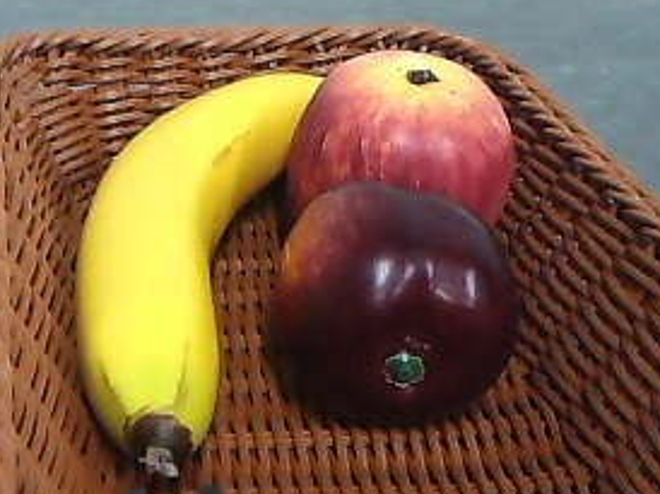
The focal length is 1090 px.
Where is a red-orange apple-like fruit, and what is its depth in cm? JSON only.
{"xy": [408, 128], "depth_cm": 32.1}
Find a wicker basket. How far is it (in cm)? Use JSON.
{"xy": [637, 406], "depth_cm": 28.1}
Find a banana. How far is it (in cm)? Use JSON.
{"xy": [160, 261], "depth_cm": 28.9}
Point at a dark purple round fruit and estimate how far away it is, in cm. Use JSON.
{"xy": [396, 297], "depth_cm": 27.4}
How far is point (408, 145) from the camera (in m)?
0.319
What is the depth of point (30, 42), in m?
0.384
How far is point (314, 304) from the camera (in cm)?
28.3
